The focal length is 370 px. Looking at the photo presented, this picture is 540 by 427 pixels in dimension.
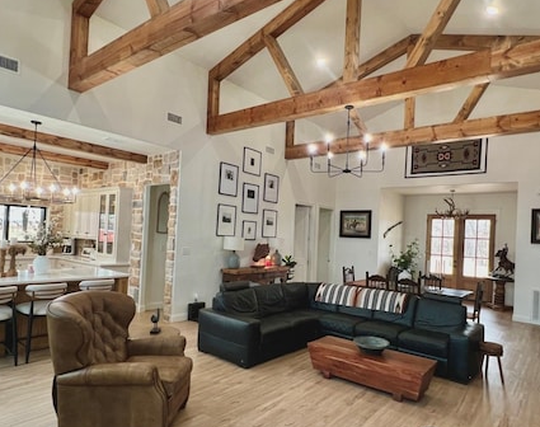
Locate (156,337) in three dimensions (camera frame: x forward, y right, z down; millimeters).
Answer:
(3273, -1025, 1115)

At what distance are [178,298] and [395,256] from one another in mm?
6266

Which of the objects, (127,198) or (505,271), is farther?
(505,271)

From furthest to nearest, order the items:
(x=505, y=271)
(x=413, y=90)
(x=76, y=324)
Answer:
(x=505, y=271) > (x=413, y=90) > (x=76, y=324)

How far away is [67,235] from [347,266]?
6710 mm

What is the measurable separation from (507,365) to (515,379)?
1.74 ft

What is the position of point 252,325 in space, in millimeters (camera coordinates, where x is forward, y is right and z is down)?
(4285, -219, 1301)

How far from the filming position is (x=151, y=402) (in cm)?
256

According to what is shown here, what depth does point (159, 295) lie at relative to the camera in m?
6.90

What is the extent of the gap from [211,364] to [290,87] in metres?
3.99

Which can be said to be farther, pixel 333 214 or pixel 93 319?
pixel 333 214

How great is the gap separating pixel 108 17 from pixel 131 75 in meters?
0.79

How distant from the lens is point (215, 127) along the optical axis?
21.1 feet

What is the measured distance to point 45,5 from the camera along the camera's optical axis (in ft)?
14.4

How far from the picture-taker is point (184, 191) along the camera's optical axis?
6180 millimetres

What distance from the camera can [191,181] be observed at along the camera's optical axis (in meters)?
6.28

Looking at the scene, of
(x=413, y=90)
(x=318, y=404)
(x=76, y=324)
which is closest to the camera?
(x=76, y=324)

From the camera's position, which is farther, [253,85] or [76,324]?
[253,85]

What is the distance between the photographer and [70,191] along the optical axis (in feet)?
18.9

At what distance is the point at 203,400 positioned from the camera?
3.36m

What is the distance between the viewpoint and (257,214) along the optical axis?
7652 mm

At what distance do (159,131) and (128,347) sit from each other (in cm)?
367

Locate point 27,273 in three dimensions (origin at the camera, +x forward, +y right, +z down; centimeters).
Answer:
(468, -321, 80)
